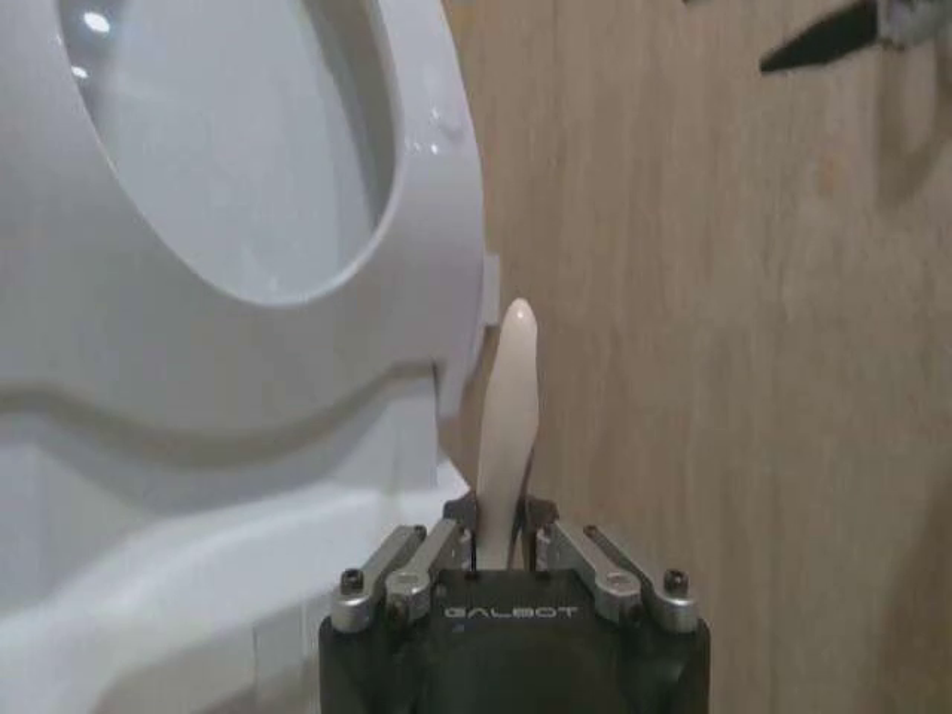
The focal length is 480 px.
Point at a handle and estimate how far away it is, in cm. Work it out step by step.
Location: (509, 402)
Edge pixels: (481, 431), (535, 438)
Span in pixels = √((535 - 481)² + (438 - 431)²) = 54 px
Real span ≈ 2.0 cm
Depth = focal length · real span / span in pixels = 480 · 2.0 / 54 = 17.8 cm
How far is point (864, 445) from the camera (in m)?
0.50
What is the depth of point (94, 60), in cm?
28.4
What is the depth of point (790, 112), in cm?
53.7
